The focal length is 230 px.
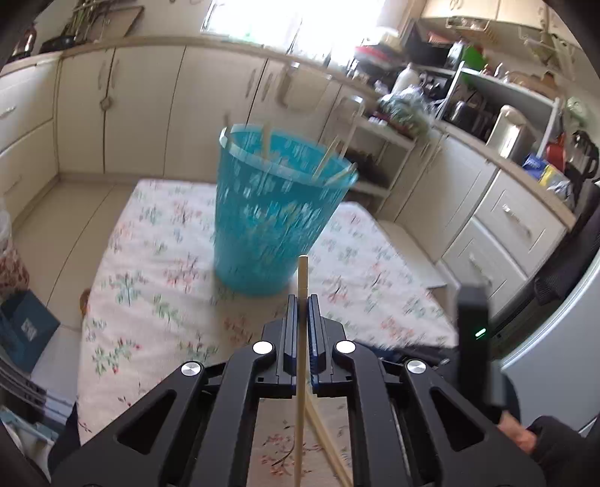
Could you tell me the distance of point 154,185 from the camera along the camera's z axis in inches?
13.40

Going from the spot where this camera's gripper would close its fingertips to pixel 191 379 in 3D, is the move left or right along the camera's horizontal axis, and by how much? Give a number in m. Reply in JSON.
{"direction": "left", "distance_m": 0.034}

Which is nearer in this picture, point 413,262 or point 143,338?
point 143,338

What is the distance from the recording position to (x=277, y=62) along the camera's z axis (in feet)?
2.547

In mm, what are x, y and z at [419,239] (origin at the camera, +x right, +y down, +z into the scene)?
(542, -15, 932)

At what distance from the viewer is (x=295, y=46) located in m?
1.053

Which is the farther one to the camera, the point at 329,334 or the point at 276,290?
the point at 276,290

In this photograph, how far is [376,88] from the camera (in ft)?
3.346

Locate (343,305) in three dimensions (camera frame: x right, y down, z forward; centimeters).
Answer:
(6.1, 8.2, 29.6)

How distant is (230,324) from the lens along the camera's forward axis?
22.1cm

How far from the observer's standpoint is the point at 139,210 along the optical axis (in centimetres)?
28.6

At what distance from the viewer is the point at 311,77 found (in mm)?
744

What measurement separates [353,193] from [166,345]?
42.43 inches

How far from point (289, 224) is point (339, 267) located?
185mm

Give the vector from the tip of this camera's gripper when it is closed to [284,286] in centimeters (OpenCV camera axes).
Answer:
(-1.7, 1.7, 14.4)

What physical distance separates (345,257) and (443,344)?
0.220m

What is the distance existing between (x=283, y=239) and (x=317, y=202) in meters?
0.045

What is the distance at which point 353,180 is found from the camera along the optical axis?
0.638ft

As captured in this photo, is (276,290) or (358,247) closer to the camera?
(276,290)

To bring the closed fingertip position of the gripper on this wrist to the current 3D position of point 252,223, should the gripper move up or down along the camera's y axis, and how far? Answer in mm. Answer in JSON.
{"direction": "up", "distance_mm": 51}

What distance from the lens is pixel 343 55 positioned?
1226mm

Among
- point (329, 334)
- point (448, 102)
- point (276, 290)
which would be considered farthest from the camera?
point (448, 102)

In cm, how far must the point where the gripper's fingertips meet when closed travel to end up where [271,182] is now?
8.7

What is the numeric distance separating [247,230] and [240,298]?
96mm

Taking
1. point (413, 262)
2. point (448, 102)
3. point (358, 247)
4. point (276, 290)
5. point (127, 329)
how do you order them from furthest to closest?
point (448, 102), point (413, 262), point (358, 247), point (276, 290), point (127, 329)

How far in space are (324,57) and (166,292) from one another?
1599 mm

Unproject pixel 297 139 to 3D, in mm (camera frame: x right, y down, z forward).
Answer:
(0, -123, 256)
